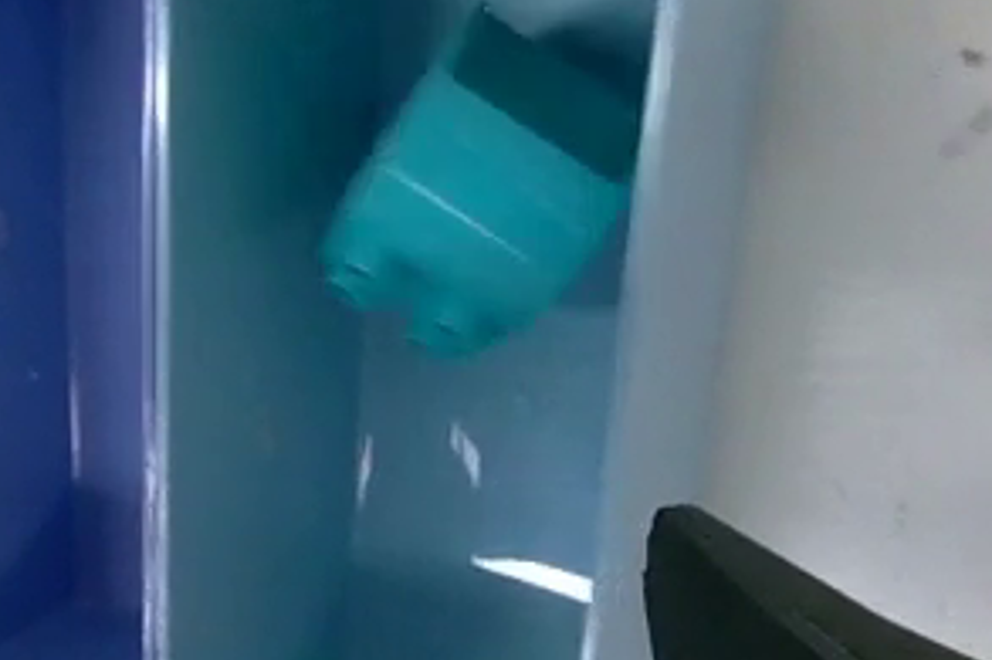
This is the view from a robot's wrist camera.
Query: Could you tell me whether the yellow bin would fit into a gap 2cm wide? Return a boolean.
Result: I can't see the yellow bin here.
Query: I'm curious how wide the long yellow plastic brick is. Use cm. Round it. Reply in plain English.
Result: This image doesn't seem to have a long yellow plastic brick in it.
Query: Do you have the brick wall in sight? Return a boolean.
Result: False
